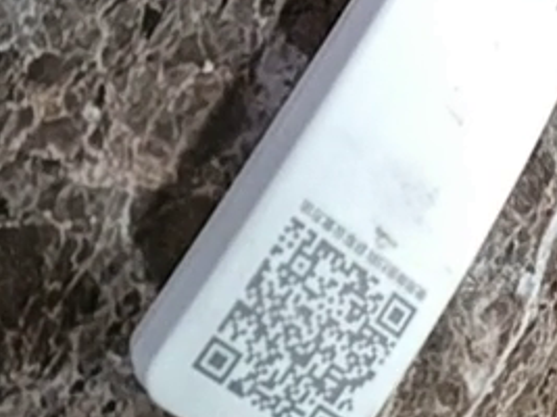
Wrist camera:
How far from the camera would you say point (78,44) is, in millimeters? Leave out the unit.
109
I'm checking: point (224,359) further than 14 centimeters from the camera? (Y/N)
N
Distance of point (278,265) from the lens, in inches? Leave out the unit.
3.9
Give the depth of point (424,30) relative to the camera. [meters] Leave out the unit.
0.105
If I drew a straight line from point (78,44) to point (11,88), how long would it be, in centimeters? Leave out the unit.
1.3
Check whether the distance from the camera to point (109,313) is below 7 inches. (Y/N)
Y
